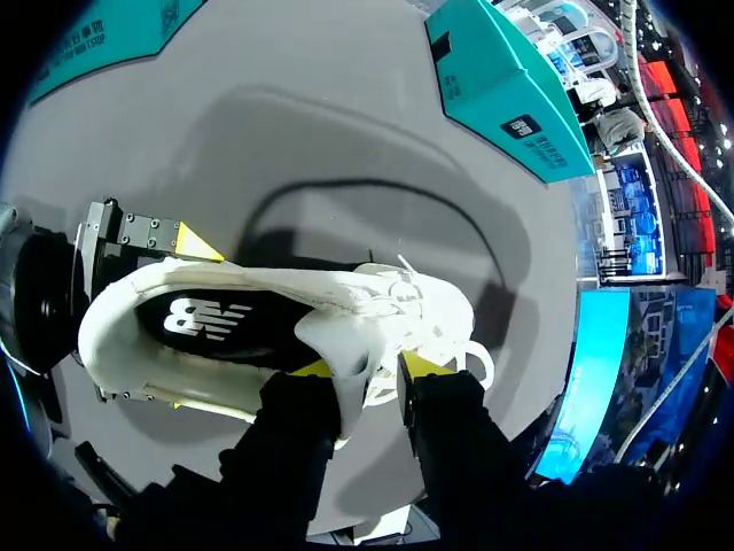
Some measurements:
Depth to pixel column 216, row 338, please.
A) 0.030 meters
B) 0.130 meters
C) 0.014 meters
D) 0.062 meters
B
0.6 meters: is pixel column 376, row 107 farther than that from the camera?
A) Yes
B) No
B
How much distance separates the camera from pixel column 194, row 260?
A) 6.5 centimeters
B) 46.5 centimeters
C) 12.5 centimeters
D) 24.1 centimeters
C
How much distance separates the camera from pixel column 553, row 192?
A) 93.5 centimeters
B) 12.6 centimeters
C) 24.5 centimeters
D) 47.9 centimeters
D
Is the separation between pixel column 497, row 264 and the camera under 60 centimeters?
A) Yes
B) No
A
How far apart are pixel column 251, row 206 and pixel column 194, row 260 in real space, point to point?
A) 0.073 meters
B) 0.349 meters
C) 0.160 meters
A
